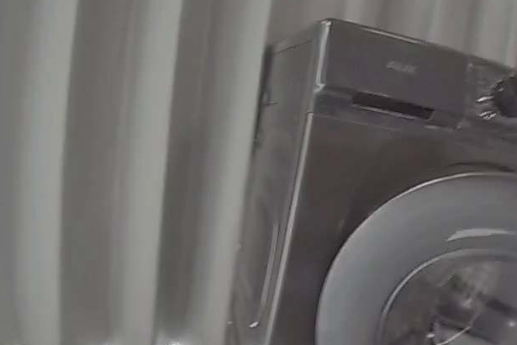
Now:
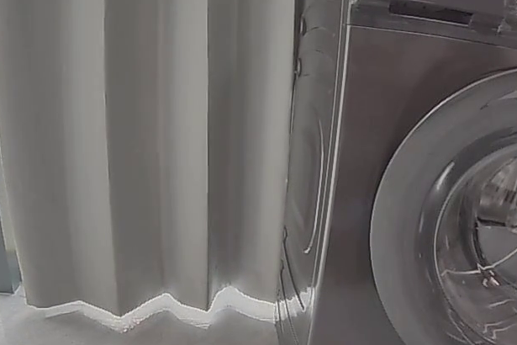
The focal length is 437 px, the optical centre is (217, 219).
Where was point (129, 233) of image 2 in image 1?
[77, 285]
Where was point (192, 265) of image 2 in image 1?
[138, 320]
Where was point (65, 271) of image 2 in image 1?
[9, 315]
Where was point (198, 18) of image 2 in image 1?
[165, 78]
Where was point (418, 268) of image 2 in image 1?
out of view
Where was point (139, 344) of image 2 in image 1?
out of view
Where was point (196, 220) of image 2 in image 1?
[146, 277]
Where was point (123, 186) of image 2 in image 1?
[75, 238]
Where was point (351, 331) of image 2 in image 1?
out of view
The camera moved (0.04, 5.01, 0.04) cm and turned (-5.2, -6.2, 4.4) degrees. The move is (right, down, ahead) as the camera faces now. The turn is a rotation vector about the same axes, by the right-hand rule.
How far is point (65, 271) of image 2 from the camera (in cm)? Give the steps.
Same point in image 1: (9, 315)
Lens distortion: too large to triangulate
Depth by eye: about 109.4 cm
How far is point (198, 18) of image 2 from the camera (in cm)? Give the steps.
Same point in image 1: (165, 78)
Lens distortion: too large to triangulate
Depth by eye: about 84.9 cm
